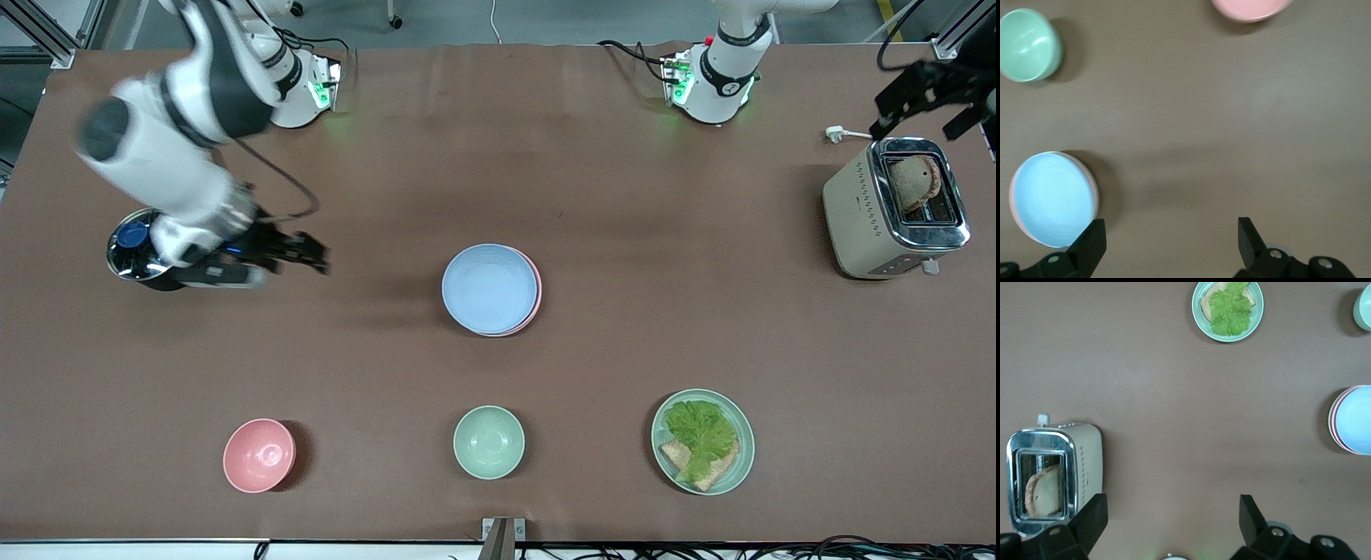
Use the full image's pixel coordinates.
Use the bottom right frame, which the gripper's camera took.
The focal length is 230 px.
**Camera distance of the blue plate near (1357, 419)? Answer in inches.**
The blue plate near (1357, 419) sits 25.5 in from the camera.

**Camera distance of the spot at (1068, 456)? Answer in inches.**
The spot at (1068, 456) sits 19.3 in from the camera.

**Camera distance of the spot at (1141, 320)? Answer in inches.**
The spot at (1141, 320) sits 25.0 in from the camera.

